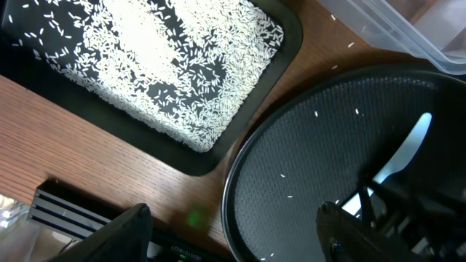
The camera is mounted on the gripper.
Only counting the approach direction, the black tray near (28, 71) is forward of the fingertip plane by 171 mm.
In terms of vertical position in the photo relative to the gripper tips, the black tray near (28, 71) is further up.
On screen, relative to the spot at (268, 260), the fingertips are higher.
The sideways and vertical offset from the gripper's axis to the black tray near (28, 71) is 212 mm to the left and 21 mm up.
